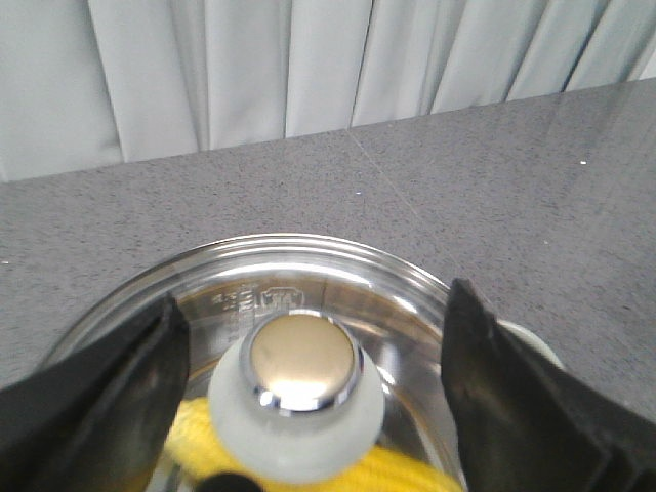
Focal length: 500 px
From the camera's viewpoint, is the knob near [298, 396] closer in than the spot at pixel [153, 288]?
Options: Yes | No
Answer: Yes
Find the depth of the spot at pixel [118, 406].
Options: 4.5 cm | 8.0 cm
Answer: 8.0 cm
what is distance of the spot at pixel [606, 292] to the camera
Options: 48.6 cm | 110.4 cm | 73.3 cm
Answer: 48.6 cm
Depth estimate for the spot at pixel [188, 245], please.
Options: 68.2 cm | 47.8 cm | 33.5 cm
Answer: 47.8 cm
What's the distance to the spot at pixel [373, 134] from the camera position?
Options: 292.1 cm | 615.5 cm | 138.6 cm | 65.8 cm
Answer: 65.8 cm
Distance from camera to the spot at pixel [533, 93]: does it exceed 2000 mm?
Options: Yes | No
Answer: No
